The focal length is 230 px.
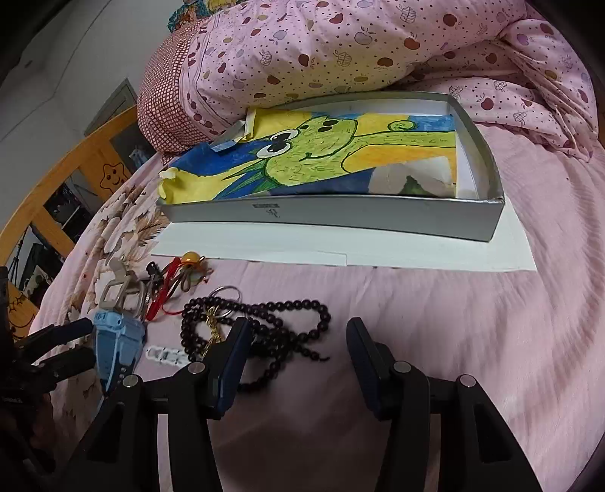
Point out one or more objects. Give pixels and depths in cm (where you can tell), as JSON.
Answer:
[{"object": "pink bedspread", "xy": [434, 322], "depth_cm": 10.3}, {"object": "dark wooden bead strand", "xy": [272, 333]}, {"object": "gold chain", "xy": [212, 325]}, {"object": "shallow grey cardboard box", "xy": [340, 219], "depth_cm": 16.0}, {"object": "metal ring", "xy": [226, 293]}]

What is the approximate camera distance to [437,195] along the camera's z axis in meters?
0.11

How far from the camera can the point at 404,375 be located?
0.07m

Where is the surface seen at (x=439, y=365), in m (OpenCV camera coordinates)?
(0.067, 0.049, 0.089)

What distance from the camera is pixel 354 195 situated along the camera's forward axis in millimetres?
131

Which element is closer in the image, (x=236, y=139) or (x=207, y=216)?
(x=207, y=216)

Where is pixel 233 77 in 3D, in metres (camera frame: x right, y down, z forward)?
(-0.098, -0.278, 0.257)

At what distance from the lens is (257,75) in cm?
25.0

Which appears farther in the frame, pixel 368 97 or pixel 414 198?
pixel 368 97

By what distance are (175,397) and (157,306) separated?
0.414ft

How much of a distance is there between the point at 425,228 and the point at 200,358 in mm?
169

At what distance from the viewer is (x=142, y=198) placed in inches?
14.72

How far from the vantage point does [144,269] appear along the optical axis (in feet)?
0.75

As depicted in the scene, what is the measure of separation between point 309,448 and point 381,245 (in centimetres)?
12.7

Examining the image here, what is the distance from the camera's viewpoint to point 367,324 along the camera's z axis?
0.384 feet

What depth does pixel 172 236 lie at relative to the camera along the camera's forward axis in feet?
0.82

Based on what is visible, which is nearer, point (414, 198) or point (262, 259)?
point (414, 198)

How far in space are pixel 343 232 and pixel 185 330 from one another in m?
0.14
